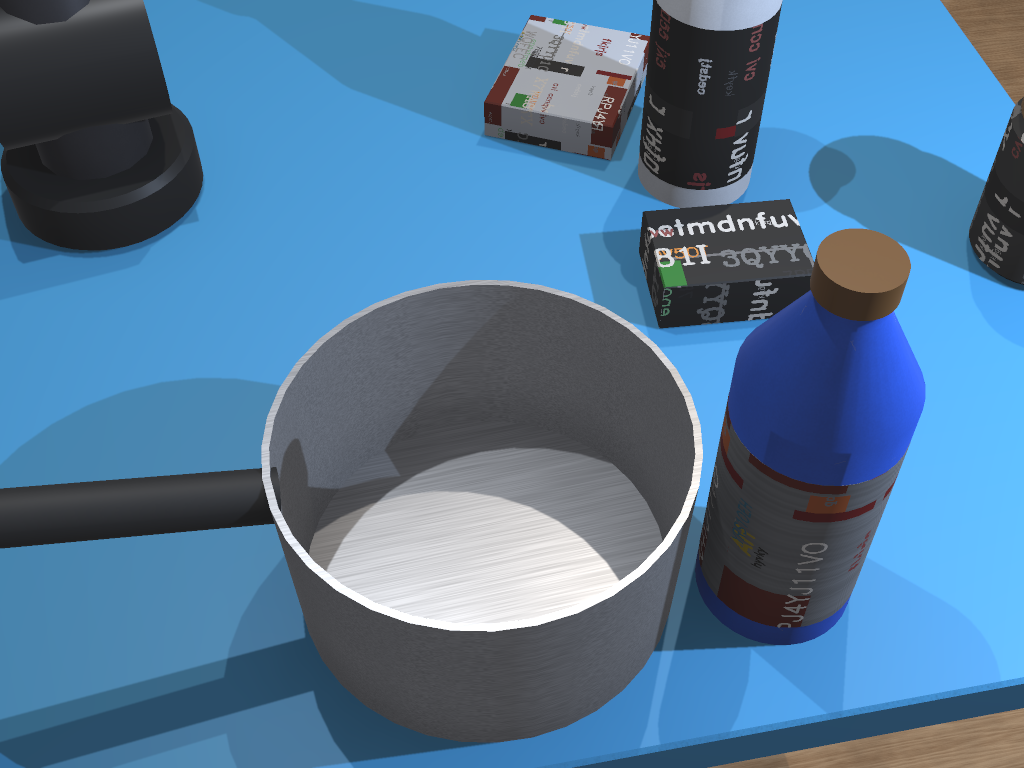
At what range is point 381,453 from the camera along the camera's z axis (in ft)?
1.96

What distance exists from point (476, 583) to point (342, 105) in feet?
1.15

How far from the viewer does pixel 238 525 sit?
478 millimetres

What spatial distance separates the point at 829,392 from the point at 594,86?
36.9 centimetres

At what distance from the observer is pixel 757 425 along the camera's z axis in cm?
44.5

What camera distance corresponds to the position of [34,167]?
0.69m

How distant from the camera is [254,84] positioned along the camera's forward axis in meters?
0.79

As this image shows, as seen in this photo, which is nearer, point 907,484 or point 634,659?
point 634,659

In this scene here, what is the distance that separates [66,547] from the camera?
57.0 cm

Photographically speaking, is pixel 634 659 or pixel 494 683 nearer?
pixel 494 683

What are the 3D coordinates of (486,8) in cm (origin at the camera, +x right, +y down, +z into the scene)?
(-1.7, -24.9, 84.1)

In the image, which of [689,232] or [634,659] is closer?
[634,659]

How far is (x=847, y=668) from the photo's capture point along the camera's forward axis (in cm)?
53.0

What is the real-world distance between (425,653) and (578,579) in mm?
117

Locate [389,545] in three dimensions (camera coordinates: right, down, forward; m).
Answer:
(-0.055, 0.072, 0.565)

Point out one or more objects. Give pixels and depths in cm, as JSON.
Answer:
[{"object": "pot", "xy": [452, 504], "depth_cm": 57.9}, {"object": "box", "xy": [567, 87], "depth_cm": 74.4}]

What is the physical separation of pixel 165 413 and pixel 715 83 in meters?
0.32

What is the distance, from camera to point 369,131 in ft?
2.49
